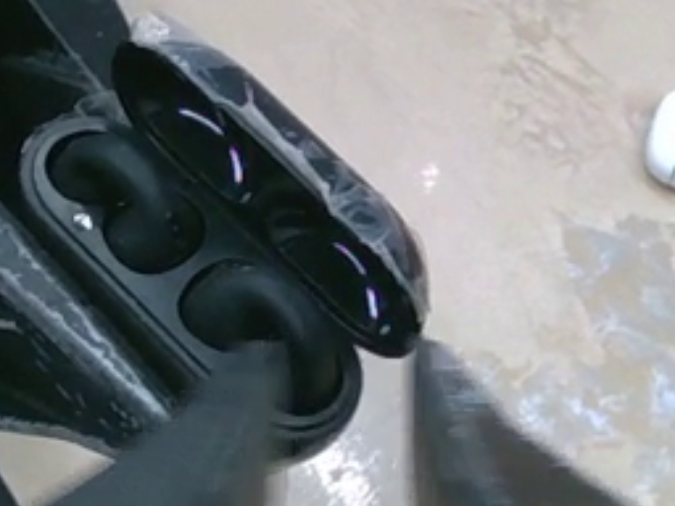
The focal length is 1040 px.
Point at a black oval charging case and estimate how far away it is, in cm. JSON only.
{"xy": [201, 109], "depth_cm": 15.9}
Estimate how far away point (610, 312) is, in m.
0.460
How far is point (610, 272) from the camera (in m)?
0.470
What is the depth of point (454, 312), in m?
0.462
